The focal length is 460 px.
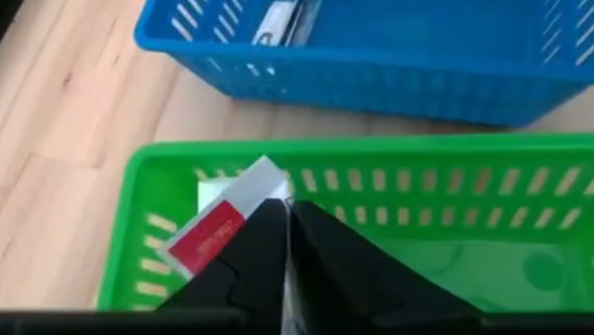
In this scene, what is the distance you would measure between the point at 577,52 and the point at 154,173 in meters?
0.140

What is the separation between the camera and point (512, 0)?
195 mm

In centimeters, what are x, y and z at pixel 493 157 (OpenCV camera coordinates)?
(5.0, -0.3, 12.3)

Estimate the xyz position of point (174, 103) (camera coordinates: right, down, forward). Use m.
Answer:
(-0.059, -0.031, 0.214)

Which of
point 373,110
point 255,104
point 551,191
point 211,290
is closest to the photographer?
point 211,290

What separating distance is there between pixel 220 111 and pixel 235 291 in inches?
5.96

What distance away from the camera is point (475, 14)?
19.6 cm

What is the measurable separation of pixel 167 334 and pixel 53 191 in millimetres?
205

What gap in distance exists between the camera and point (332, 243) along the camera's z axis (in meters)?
0.083

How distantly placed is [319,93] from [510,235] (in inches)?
3.16

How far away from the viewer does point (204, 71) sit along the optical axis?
17.2 cm

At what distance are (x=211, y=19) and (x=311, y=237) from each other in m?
0.137

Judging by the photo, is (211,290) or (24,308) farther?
(24,308)

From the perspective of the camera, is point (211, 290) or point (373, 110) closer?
point (211, 290)

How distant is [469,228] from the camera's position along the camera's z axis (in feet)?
0.520

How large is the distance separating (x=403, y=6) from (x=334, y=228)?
147mm

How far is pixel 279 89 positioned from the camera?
17.8 centimetres

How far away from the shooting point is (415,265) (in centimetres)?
16.5

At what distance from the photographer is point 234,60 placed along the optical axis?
154 mm

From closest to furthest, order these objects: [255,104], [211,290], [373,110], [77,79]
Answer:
1. [211,290]
2. [373,110]
3. [255,104]
4. [77,79]

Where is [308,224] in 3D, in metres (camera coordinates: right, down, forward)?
(0.002, 0.011, 0.092)

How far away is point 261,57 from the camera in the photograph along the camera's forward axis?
0.147 metres

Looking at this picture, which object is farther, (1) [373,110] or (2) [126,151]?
(2) [126,151]
